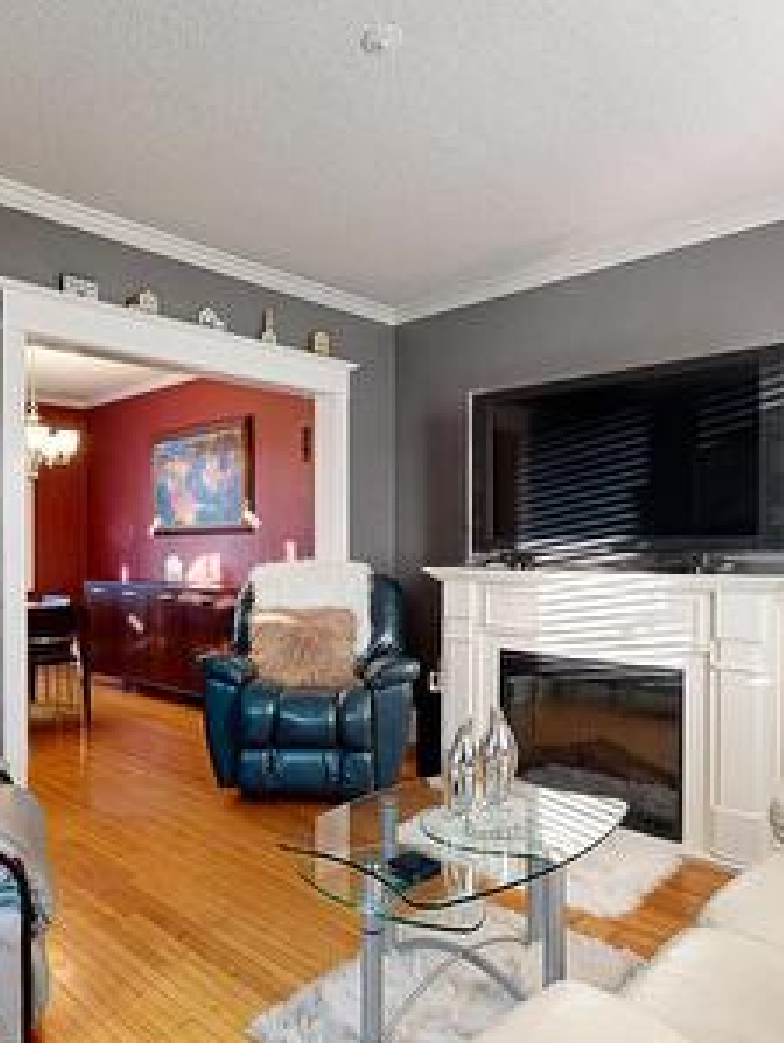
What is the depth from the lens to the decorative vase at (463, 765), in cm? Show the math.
Opposite edges: (466, 720), (459, 812)
True span parallel to the image plane ≈ 23.5 cm
Span in pixels = √((466 − 459)² + (812 − 720)²) = 92 px
Focal length ≈ 760 px
Depth = focal length × true span / span in pixels = 760 × 23.5 / 92 = 194.1 cm
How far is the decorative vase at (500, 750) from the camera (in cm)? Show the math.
Opposite edges: (498, 706), (498, 805)
True span parallel to the image plane ≈ 25.3 cm
Span in pixels = 805 − 706 = 99 px
Depth = focal length × true span / span in pixels = 760 × 25.3 / 99 = 194.2 cm
